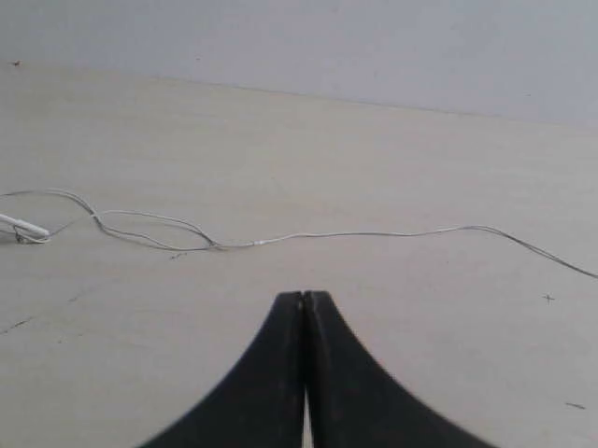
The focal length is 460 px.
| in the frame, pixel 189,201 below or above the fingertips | above |
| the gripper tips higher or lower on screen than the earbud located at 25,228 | lower |
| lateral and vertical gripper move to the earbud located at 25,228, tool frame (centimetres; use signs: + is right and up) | -22.2, -7.9 |
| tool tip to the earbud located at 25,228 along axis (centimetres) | 24.4 |
